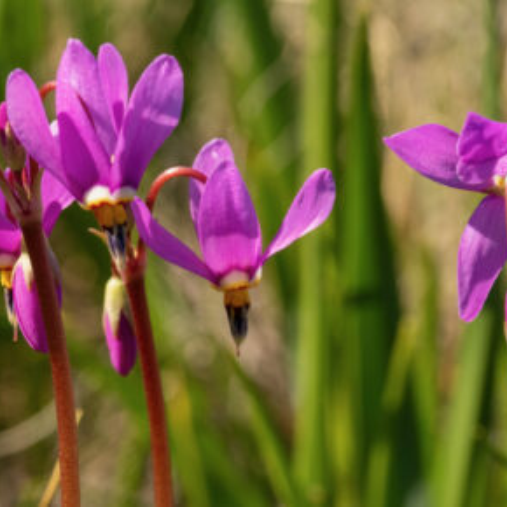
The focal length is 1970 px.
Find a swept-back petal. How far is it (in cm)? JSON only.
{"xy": [147, 119], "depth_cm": 25.8}
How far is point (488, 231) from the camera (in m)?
0.267
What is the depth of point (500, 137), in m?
0.258
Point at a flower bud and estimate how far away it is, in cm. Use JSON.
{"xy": [119, 327], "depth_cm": 27.5}
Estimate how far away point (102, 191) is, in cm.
25.8
